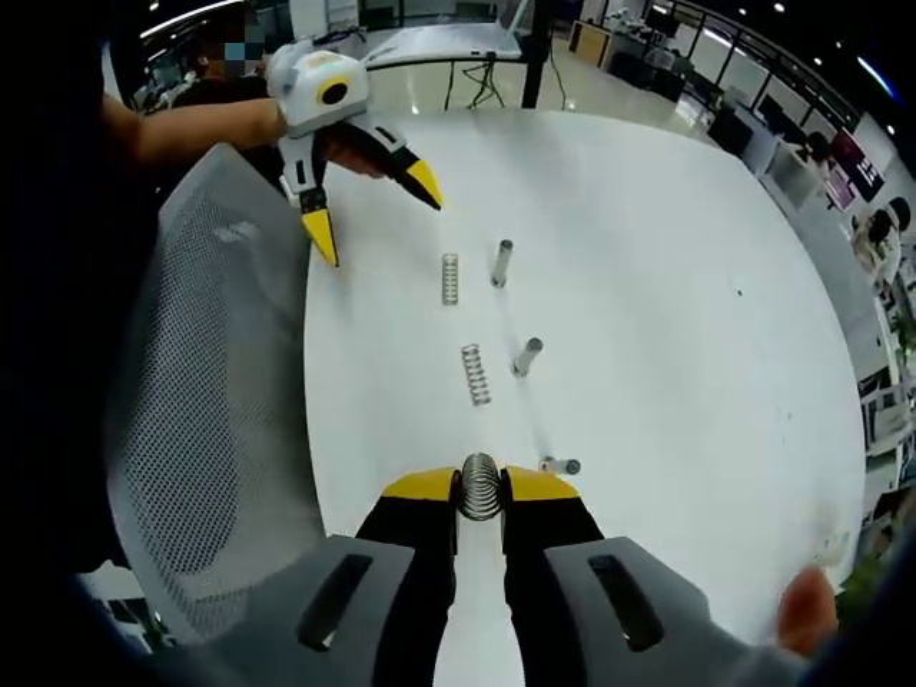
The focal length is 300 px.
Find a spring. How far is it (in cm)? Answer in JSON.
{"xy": [478, 387], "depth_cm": 25.9}
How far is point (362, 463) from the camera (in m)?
0.23
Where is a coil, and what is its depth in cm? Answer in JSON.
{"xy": [450, 261], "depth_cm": 30.9}
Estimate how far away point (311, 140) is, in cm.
19.2
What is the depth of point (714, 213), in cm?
40.5
